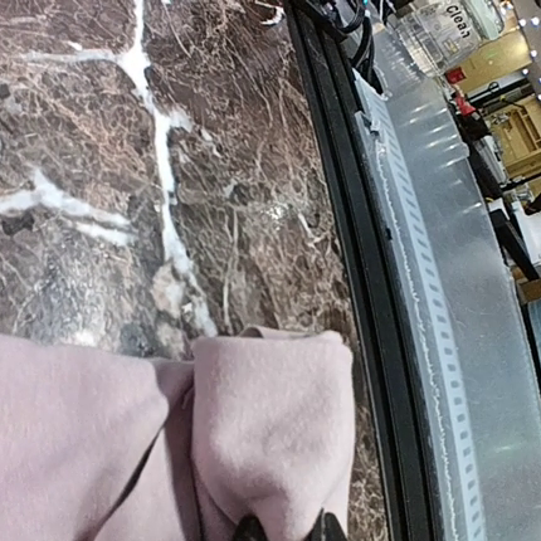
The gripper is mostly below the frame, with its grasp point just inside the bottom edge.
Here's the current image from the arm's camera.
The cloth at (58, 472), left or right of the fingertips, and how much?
4.5cm to the left to line up with the cloth at (58, 472).
